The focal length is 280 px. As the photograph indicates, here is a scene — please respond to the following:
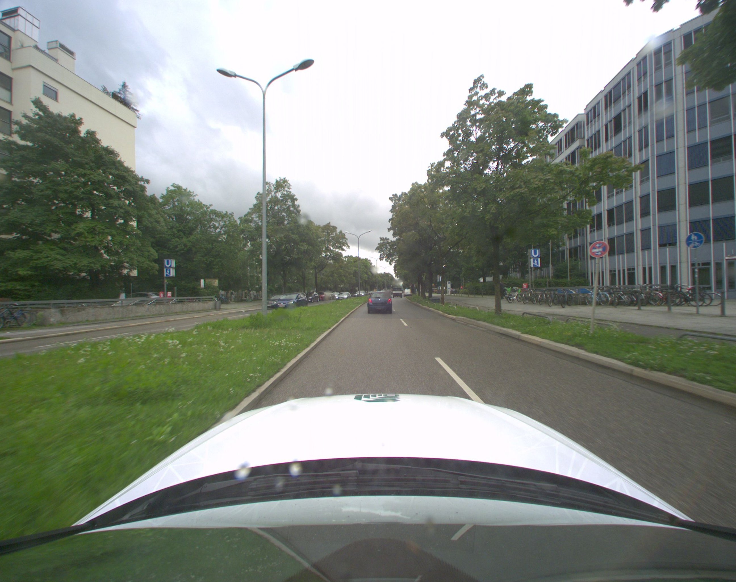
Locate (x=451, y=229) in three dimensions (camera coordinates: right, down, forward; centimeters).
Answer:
(344, -258, 1208)

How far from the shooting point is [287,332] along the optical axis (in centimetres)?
870

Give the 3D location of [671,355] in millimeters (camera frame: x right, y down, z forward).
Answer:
(5355, 1168, 4935)

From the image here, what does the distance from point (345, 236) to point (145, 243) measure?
35.9 meters

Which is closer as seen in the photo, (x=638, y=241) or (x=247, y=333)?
(x=247, y=333)

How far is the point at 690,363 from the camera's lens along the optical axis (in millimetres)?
4523

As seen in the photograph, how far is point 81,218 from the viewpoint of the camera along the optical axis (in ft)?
67.0

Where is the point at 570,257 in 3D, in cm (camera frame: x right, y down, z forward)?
(2689, -431, 3742)

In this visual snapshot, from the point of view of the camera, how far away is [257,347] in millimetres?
6479

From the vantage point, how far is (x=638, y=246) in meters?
26.6

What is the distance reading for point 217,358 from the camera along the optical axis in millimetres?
5115

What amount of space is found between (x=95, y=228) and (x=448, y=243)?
1068 inches

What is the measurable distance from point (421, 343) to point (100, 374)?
6.85 m

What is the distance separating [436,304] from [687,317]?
57.9 feet

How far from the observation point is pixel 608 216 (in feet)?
99.6

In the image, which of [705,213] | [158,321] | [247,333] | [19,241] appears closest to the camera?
[247,333]

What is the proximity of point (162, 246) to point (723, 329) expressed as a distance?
1890 inches

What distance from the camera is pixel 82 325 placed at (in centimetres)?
1387

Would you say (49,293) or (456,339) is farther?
(49,293)

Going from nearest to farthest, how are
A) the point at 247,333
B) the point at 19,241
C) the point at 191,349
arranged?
the point at 191,349 < the point at 247,333 < the point at 19,241

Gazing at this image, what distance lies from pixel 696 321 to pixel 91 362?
16042 mm

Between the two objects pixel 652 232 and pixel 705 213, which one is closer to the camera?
pixel 705 213

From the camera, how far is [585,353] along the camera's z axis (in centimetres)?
597
